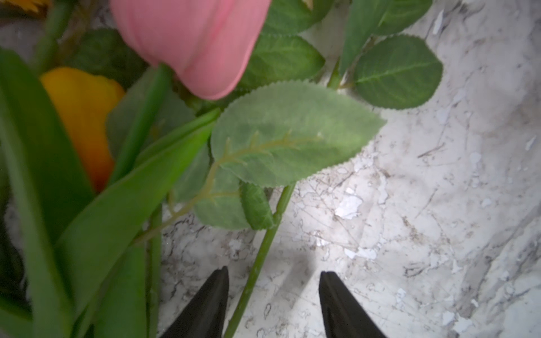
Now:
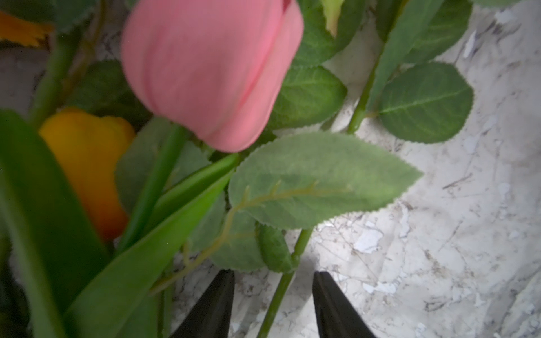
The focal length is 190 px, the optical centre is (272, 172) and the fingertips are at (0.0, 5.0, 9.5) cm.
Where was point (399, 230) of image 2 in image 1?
[378, 197]
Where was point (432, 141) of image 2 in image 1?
[403, 107]
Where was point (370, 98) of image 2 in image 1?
[342, 62]
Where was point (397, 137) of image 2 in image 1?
[371, 104]
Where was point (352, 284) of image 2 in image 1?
[334, 250]
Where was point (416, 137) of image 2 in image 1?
[389, 104]
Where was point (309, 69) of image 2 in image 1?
[287, 38]
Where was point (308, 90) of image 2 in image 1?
[286, 55]
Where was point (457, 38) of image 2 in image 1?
[424, 12]
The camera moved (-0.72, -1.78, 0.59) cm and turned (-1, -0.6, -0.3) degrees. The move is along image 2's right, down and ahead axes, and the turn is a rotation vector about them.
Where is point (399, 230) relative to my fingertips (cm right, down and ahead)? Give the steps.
Match in image 1: (378, 197)
Lens distortion: small
Corrected for the turn = (378, 197) rotated by (1, 0.6, 0.3) degrees = (380, 194)
Disparity in y = 194 - 230 = -36 px
Pixels from centre = 194 - 172 = 22 px
Depth = (focal length · move down - pixels from centre · move ahead) / disparity = (190 · (-1.78) - 22 · 0.59) / (-36) = (-338.2 - 12.98) / (-36) = -351.18 / (-36) = 9.8 cm
Right of the camera ≈ 6.5 cm
Down from the camera ≈ 2.8 cm
Offset = (right, down, depth) - fingertips = (6.5, 2.8, 9.8) - (0.0, 5.0, 9.5) = (6.5, -2.2, 0.3) cm
Between the fingers? no
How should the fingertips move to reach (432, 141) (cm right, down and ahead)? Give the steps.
Match in image 1: (403, 107)
Lens distortion: small
Corrected for the turn = (403, 107) rotated by (1, 0.6, 0.3) degrees = (407, 103)
Disparity in y = 103 - 141 = -38 px
Pixels from centre = 103 - 172 = -69 px
Depth = (focal length · move down - pixels from centre · move ahead) / disparity = (190 · (-1.78) - (-69) · 0.59) / (-38) = (-338.2 - (-40.71)) / (-38) = -297.49 / (-38) = 7.8 cm
Right of the camera = (x - centre x) · depth / focal length = (432 - 272) · 7.8 / 190 = 6.6 cm
Down from the camera = (y - centre y) · depth / focal length = (141 - 172) · 7.8 / 190 = -1.3 cm
Offset = (right, down, depth) - fingertips = (6.6, -1.3, 7.8) - (0.0, 5.0, 9.5) = (6.6, -6.3, -1.7) cm
Between the fingers? no
